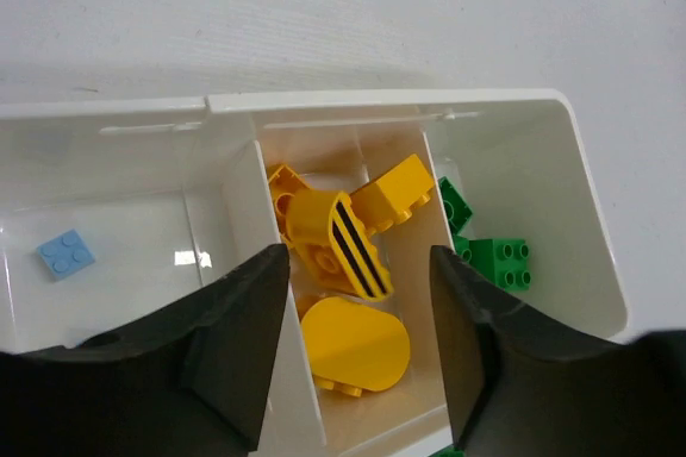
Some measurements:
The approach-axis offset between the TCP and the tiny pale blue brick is 2.7 cm.
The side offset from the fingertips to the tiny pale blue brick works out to 13.1 cm left.
